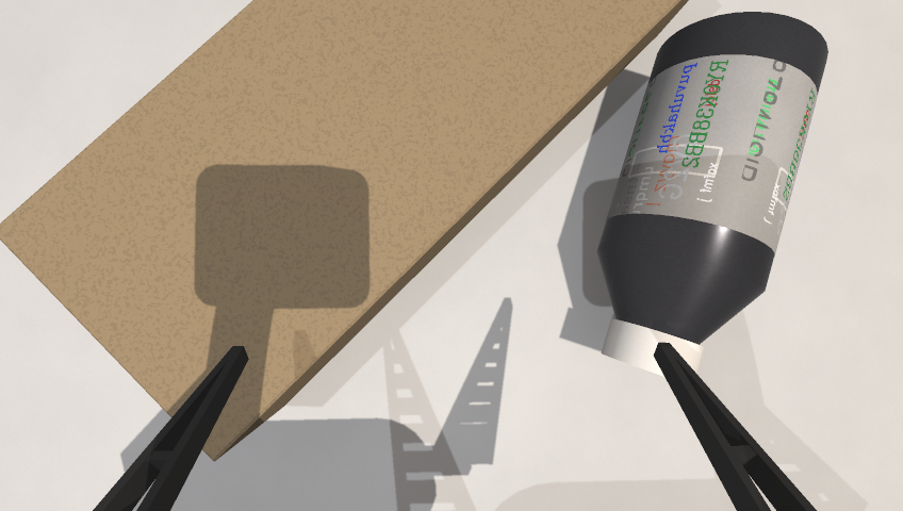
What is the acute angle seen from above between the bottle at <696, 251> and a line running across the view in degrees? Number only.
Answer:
72
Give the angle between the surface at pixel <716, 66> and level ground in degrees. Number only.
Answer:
39
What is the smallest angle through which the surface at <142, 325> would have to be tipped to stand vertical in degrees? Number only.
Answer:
90
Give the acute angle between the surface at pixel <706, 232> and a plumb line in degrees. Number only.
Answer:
73
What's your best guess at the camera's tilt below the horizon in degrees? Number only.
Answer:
85
